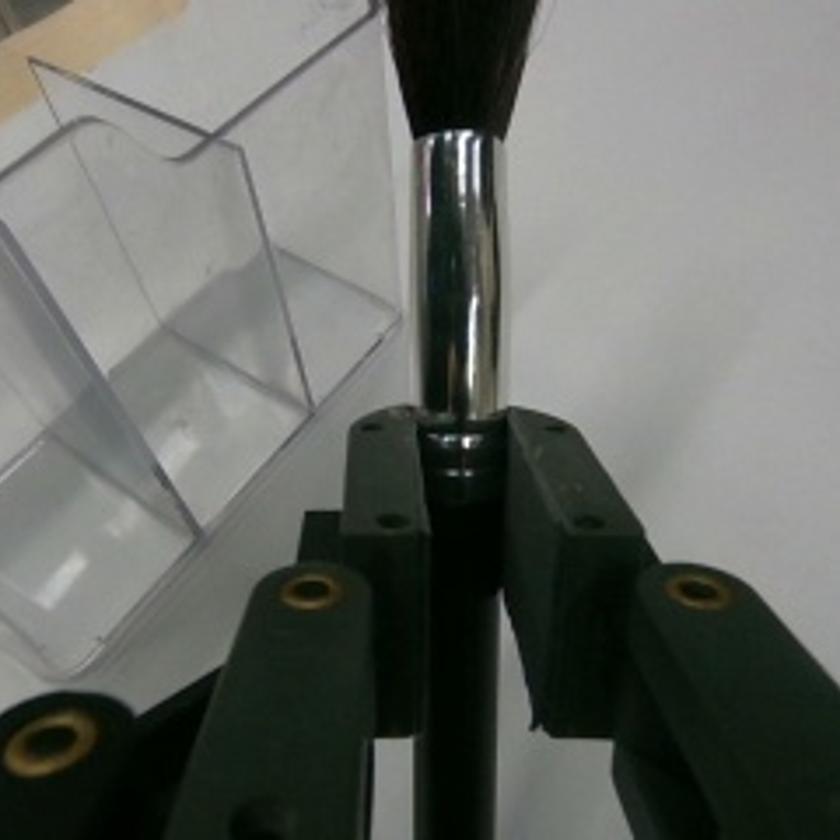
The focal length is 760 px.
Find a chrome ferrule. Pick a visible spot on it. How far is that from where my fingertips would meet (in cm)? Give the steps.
Where the fingertips would meet: at (460, 470), depth ~ 11.4 cm
Chrome ferrule: at (460, 243), depth ~ 8.4 cm
Ahead = object depth - fingertip depth = 8.4 - 11.4 = -3.0 cm
Right of the fingertips ~ -0.2 cm
Down from the fingertips ~ -2.7 cm
Total distance = sqrt(ahead**2 + right**2 + down**2) = sqrt((-3.0)**2 + (-0.2)**2 + (-2.7)**2) = 4.0 cm
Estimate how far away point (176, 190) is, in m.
0.118
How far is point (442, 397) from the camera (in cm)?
9.0
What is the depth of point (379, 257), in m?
0.182
